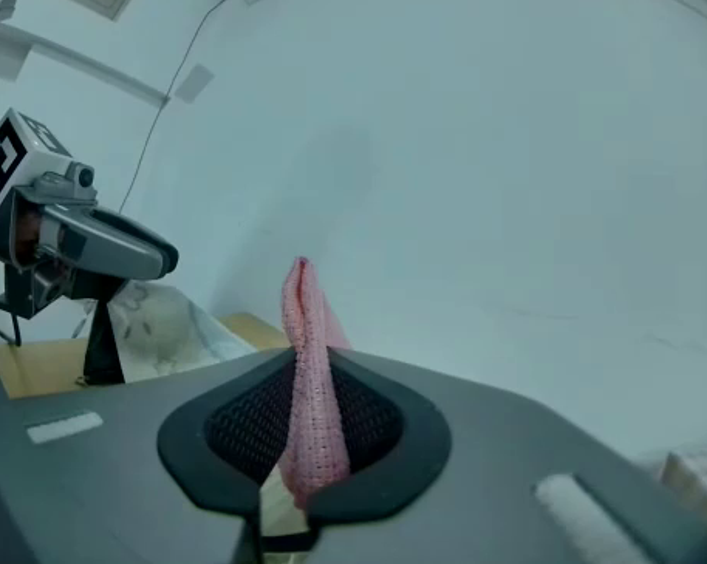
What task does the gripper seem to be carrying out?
It seems to be picking up or handling a piece of cloth.
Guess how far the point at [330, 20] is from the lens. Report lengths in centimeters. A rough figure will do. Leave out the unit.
49
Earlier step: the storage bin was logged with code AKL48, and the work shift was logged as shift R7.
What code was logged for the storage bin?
The storage bin was logged with code AKL48.
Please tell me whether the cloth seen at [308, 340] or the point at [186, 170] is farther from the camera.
point at [186, 170]
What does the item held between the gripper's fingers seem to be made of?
It seems to be made of a soft, textured woven or knitted fabric.
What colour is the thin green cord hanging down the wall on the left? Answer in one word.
Black
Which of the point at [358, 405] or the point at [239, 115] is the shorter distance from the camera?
point at [358, 405]
